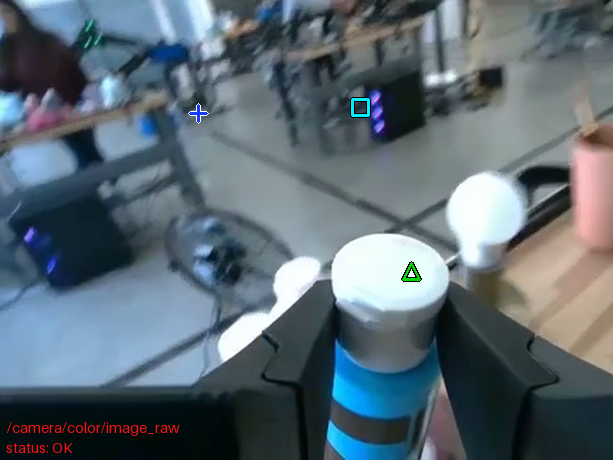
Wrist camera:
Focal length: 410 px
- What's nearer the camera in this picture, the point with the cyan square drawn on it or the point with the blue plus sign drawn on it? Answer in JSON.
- {"result": "point with the cyan square drawn on it"}
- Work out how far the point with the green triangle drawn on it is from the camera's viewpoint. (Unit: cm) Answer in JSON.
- {"result_cm": 9}
